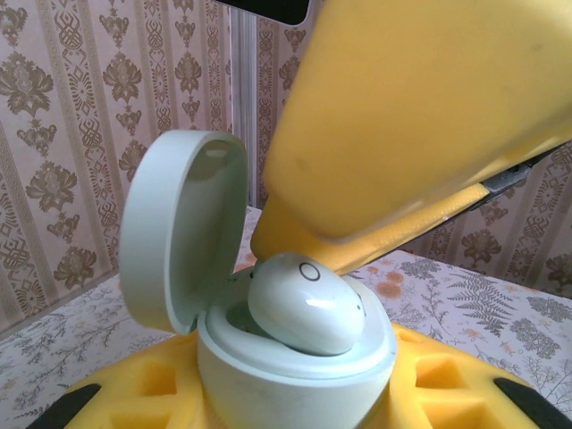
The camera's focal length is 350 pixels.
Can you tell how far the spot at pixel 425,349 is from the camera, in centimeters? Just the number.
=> 7.0
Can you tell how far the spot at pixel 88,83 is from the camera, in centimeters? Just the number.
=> 49.5
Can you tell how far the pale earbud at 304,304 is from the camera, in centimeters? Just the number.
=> 5.5
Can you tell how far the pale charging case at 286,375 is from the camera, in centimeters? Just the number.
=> 5.2
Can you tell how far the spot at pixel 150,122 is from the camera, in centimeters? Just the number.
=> 60.5
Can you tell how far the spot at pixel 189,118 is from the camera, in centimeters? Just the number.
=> 68.3
